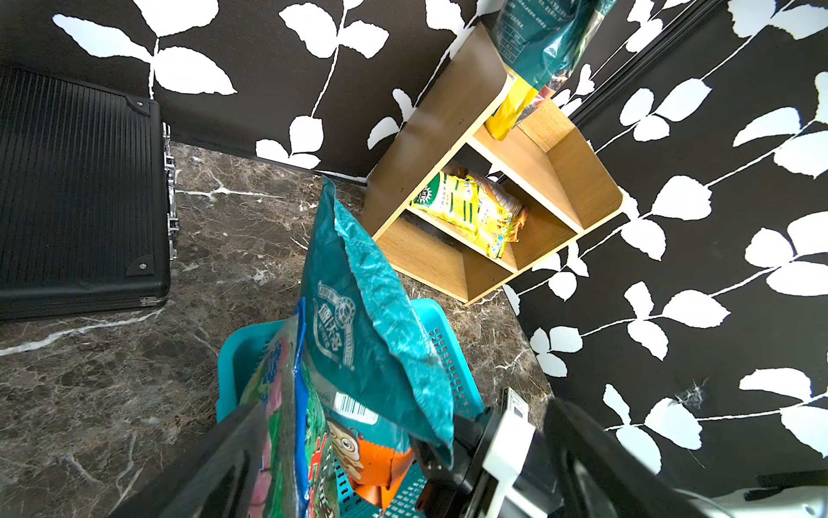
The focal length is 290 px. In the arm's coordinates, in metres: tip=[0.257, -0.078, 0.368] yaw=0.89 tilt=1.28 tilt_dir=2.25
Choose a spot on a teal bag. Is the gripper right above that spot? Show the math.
Teal bag: pixel (369, 348)
Going straight down, the gripper lands at: (217, 498)
Error right in the image ≈ 0.021 m
Error up in the image ≈ 0.055 m
Image right, in the arm's axes = (cos(yaw), sin(yaw)) = (cos(0.89), sin(0.89)) = (0.629, 0.777)
Image up, in the arm's axes = (-sin(yaw), cos(yaw)) = (-0.777, 0.629)
Move = error right × image right + error up × image up = 0.021 × (0.629, 0.777) + 0.055 × (-0.777, 0.629) = (-0.030, 0.051) m
New position = tip + move = (0.257, -0.078) + (-0.030, 0.051) = (0.227, -0.027) m
Length of the move = √((-0.030)² + 0.051²) = 0.059 m
Lined up (within 0.02 m)? 0.059 ≥ 0.02, so no
